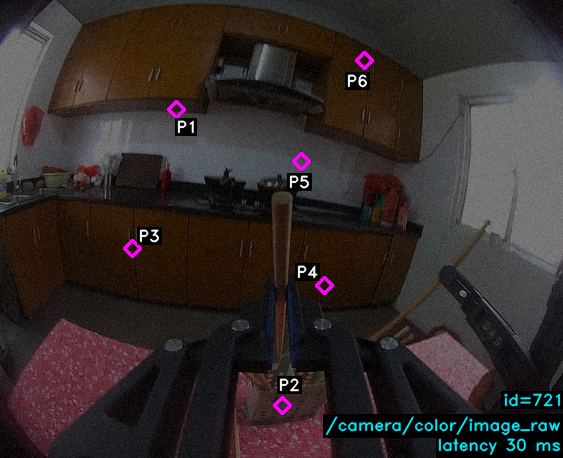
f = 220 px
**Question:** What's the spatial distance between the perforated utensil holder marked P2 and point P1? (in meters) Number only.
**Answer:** 1.96

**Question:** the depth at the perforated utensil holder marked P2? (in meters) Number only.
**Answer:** 0.25

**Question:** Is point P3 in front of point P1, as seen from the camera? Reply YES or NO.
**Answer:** YES

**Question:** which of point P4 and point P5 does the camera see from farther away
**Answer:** point P5

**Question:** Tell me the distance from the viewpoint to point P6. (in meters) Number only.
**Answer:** 1.41

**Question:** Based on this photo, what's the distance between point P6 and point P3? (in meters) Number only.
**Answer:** 2.41

